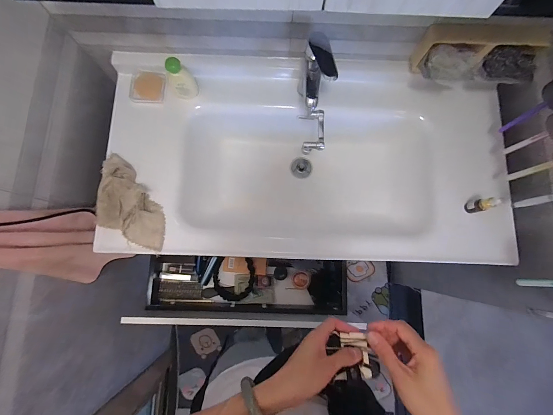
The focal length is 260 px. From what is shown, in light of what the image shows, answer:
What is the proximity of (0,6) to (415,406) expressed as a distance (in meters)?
0.934

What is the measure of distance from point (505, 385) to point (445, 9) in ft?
5.713

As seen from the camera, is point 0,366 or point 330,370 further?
point 0,366

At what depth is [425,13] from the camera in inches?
15.45

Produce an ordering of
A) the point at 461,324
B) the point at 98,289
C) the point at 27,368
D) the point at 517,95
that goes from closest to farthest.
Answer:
the point at 27,368
the point at 517,95
the point at 98,289
the point at 461,324

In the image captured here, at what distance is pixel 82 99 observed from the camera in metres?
0.659

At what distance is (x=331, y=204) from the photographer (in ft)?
2.705

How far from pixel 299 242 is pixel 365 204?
0.232 metres

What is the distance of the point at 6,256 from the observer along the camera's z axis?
0.488 metres

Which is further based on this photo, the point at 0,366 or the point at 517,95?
the point at 517,95

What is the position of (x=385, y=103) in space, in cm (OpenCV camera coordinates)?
(29.4, -28.1, 71.4)

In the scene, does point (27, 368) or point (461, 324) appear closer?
point (27, 368)

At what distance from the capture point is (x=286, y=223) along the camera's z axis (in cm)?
83.6

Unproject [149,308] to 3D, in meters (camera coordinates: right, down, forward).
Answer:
(-0.372, 0.294, 0.774)

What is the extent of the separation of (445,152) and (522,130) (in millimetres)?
163

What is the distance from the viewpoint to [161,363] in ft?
4.089

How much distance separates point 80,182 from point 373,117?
31.20 inches

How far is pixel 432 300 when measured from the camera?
1518 mm

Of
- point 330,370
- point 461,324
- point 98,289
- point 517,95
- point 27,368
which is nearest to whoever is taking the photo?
point 330,370

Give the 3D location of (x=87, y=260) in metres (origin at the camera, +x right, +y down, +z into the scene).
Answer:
(-0.468, 0.132, 0.656)

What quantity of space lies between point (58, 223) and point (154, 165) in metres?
0.238

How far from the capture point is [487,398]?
135.4cm

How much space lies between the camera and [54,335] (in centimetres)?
62.3
